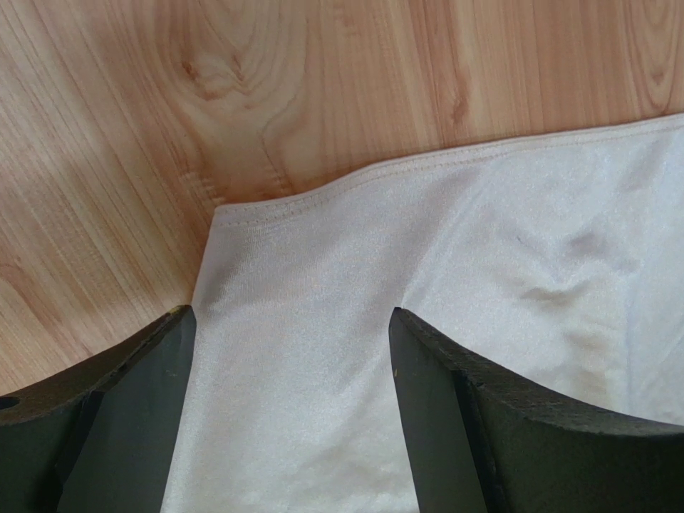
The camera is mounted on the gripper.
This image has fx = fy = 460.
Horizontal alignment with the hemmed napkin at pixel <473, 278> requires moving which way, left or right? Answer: right
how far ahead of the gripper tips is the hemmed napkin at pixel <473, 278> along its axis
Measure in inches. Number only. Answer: 2.1
